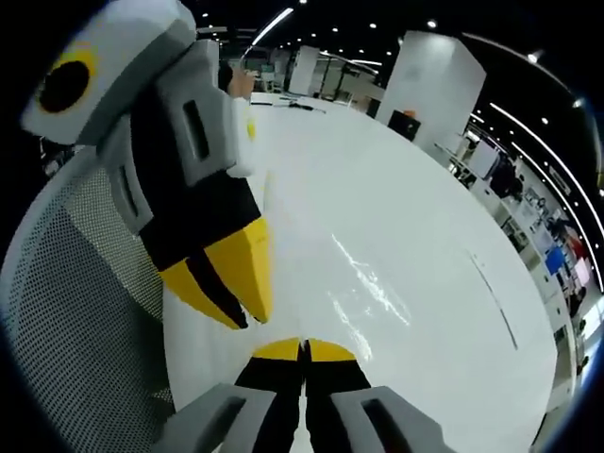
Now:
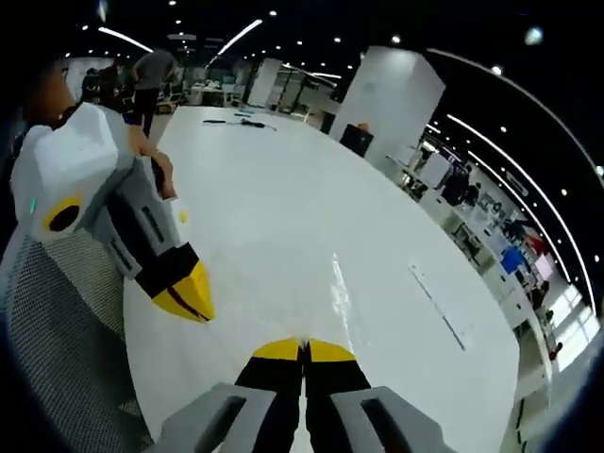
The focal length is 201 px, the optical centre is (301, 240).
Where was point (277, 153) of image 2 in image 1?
[330, 132]
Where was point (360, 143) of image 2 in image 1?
[407, 131]
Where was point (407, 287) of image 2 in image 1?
[469, 276]
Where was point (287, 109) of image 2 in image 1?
[329, 97]
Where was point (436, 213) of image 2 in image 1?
[486, 204]
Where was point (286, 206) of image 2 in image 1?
[347, 182]
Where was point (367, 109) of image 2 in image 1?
[412, 95]
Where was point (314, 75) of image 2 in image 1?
[354, 62]
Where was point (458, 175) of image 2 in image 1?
[503, 166]
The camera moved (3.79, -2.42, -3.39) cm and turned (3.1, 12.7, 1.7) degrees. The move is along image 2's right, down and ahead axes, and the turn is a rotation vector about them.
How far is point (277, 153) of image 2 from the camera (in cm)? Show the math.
Same point in image 1: (330, 132)
Lens distortion: too large to triangulate
Depth by eye ≈ 71.4 cm
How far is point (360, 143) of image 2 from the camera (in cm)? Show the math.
Same point in image 1: (407, 131)
Lens distortion: too large to triangulate
Depth by eye ≈ 212.1 cm
